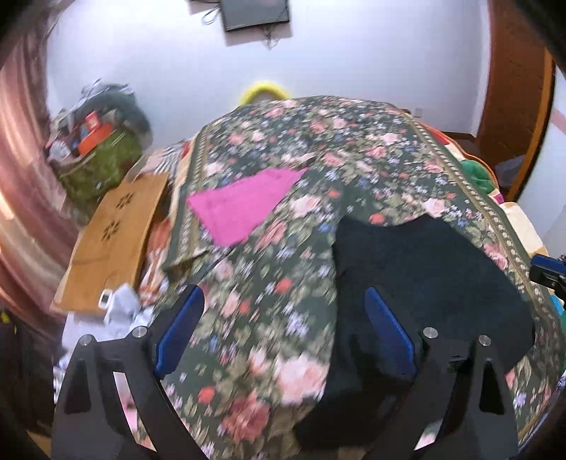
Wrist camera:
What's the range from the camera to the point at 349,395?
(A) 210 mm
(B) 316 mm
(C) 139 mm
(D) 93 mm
(C) 139 mm
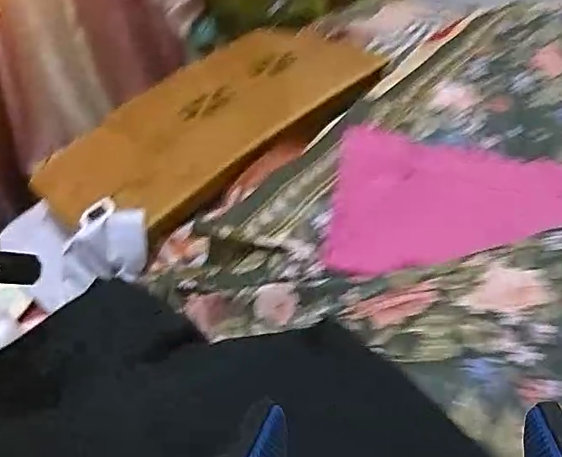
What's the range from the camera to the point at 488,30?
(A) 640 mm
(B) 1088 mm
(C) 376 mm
(A) 640 mm
